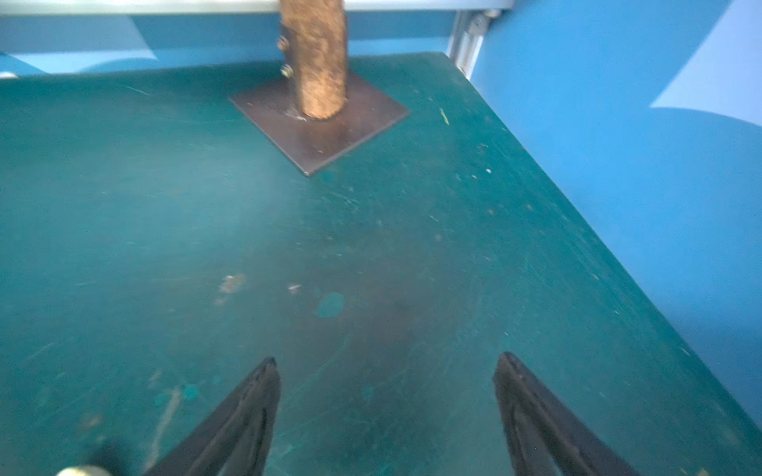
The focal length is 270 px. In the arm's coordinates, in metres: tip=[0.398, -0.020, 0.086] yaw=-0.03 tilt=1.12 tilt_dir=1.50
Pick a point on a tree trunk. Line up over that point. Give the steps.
Tree trunk: at (318, 62)
Going straight down, the gripper lands at: (369, 403)
Error right in the image ≈ -0.064 m
Error up in the image ≈ 0.253 m
Image right, in the arm's axes = (cos(yaw), sin(yaw)) = (cos(-0.03), sin(-0.03)) = (1.000, -0.030)
Image up, in the arm's axes = (-sin(yaw), cos(yaw)) = (0.030, 1.000)
Move = error right × image right + error up × image up = -0.064 × (1.000, -0.030) + 0.253 × (0.030, 1.000) = (-0.056, 0.255) m
Target = tip + move = (0.398, -0.020) + (-0.056, 0.255) = (0.342, 0.235) m
Length of the move = √((-0.056)² + 0.255²) = 0.261 m
Lined up before the move (within 0.02 m)? 0.261 ≥ 0.02, so no
